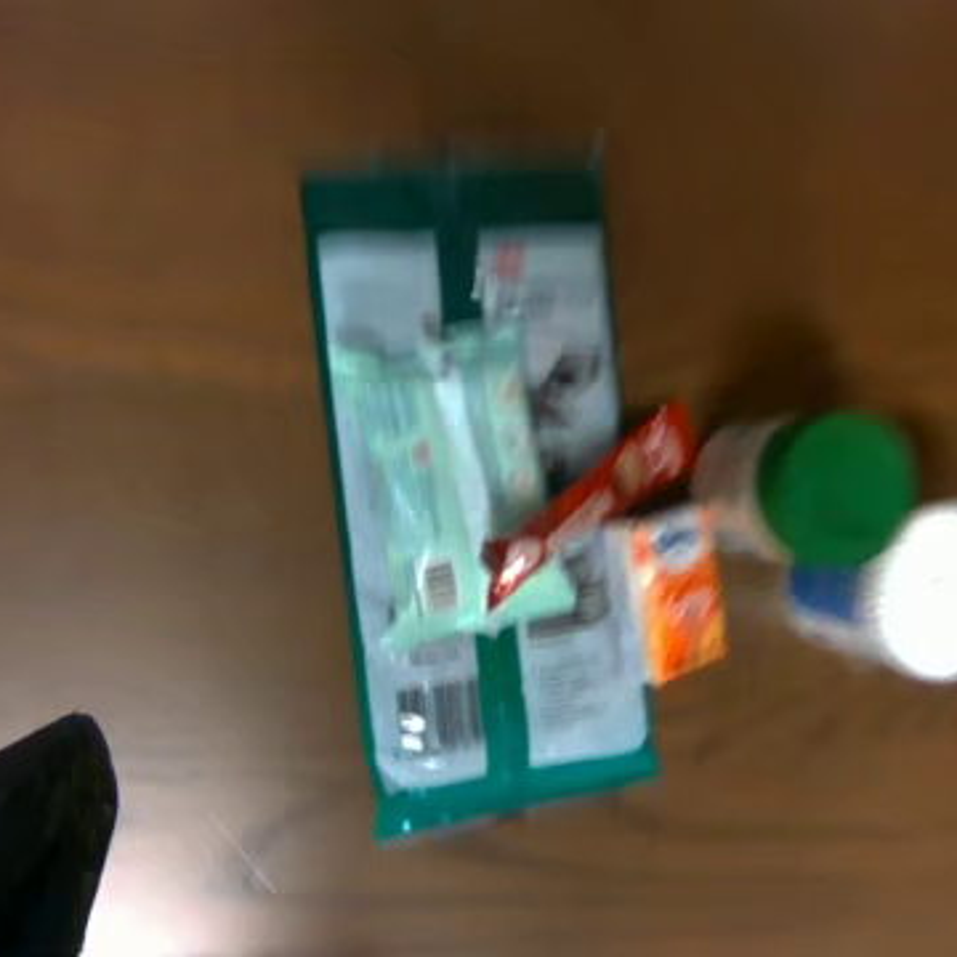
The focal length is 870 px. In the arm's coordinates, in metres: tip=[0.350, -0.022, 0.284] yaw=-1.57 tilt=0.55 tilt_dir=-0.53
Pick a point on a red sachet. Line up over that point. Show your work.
Red sachet: pixel (649, 463)
Going straight down, the gripper lands at: (332, 574)
Gap right in the image: about 0.144 m
Gap up in the image: about 0.052 m
Image right, in the arm's axes = (cos(yaw), sin(yaw)) = (cos(-1.57), sin(-1.57)) = (0.001, -1.000)
Image up, in the arm's axes = (-sin(yaw), cos(yaw)) = (1.000, 0.001)
Move = gap right * image right + gap up * image up = 0.144 * (0.001, -1.000) + 0.052 * (1.000, 0.001) = (0.052, -0.144) m
Goal = tip + move = (0.350, -0.022) + (0.052, -0.144) = (0.402, -0.166) m
Length of the move = sqrt(0.052^2 + (-0.144)^2) = 0.153 m
Lined up before the move (within 0.02 m)? 0.153 >= 0.02, so no
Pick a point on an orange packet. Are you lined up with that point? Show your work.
Orange packet: pixel (660, 543)
Going straight down, the gripper lands at: (332, 574)
Gap right in the image: about 0.138 m
Gap up in the image: about 0.016 m
Image right, in the arm's axes = (cos(yaw), sin(yaw)) = (cos(-1.57), sin(-1.57)) = (0.001, -1.000)
Image up, in the arm's axes = (-sin(yaw), cos(yaw)) = (1.000, 0.001)
Move = gap right * image right + gap up * image up = 0.138 * (0.001, -1.000) + 0.016 * (1.000, 0.001) = (0.016, -0.138) m
Goal = tip + move = (0.350, -0.022) + (0.016, -0.138) = (0.366, -0.160) m
Length of the move = sqrt(0.016^2 + (-0.138)^2) = 0.139 m
Lined up (within 0.02 m)? 0.139 >= 0.02, so no
